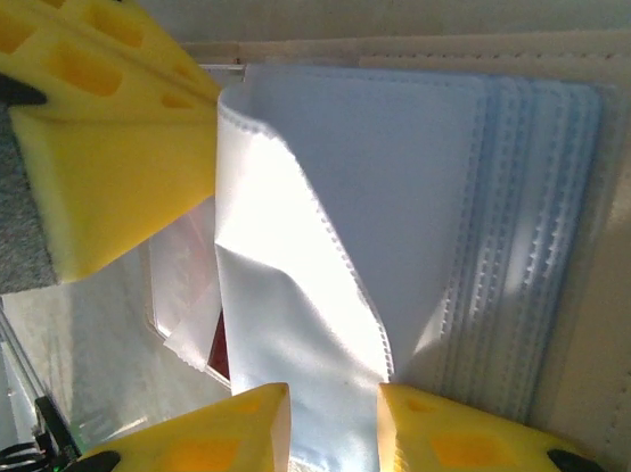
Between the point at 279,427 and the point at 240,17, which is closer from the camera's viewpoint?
the point at 279,427

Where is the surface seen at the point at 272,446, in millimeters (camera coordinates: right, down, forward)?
(-7, 33, 69)

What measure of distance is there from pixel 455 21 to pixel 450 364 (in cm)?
6.0

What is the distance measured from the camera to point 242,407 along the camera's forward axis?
7.9 cm

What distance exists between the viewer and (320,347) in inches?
3.85

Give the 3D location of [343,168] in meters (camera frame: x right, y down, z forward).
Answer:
(0.005, -0.012, 0.083)

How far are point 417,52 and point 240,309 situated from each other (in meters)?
0.068

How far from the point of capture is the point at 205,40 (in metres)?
0.129

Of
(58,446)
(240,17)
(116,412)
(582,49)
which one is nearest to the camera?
(582,49)

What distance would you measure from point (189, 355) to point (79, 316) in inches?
7.01

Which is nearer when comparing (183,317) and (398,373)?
(398,373)

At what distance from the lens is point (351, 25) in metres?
0.090

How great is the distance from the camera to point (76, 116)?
6.2cm

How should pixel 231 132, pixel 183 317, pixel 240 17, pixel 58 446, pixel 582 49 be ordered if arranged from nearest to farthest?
pixel 582 49 → pixel 231 132 → pixel 240 17 → pixel 183 317 → pixel 58 446

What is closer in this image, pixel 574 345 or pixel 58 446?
pixel 574 345

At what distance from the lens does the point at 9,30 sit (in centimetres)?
6.9

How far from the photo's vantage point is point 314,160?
8.6 cm

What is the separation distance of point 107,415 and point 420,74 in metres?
0.289

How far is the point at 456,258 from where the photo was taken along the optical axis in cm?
7.3

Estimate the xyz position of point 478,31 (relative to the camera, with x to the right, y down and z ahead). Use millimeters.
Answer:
(27, -33, 72)

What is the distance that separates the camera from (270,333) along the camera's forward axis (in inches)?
4.15

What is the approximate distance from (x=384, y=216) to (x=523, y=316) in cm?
2.8
